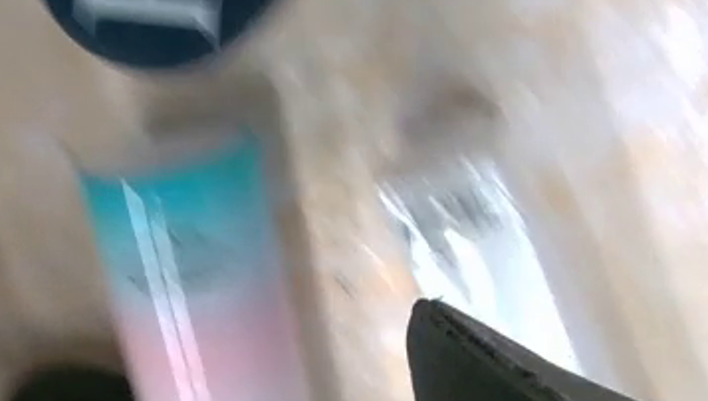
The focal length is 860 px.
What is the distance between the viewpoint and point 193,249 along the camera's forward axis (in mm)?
196

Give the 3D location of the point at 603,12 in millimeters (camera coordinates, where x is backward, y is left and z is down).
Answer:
(-211, -56, -43)

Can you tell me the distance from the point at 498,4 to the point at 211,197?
82 millimetres

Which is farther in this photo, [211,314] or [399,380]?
[399,380]

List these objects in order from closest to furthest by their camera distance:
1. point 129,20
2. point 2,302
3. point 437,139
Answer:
point 129,20 → point 437,139 → point 2,302

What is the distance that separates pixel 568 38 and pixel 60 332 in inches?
6.49

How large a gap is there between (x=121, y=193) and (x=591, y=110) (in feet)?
0.371

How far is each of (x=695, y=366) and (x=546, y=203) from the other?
0.057 metres

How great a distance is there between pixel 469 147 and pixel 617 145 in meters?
0.034

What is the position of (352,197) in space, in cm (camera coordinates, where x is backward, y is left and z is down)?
(-23.1, 0.1, -0.1)

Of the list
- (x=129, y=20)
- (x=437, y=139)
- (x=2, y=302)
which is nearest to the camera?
(x=129, y=20)

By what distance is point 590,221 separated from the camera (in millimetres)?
227

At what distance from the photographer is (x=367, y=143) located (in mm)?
226

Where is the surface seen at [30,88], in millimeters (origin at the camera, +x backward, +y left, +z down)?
(-229, 90, -32)

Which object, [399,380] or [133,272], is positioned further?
[399,380]

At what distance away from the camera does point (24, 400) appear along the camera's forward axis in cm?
24.2

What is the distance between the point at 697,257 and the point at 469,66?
0.072 m

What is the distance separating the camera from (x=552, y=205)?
8.94 inches

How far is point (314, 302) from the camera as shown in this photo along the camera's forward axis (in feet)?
0.797

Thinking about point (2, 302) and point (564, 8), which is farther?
point (2, 302)

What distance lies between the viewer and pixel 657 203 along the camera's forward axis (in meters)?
0.225

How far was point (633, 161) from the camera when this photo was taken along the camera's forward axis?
0.728 feet

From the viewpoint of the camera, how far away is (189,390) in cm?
20.6
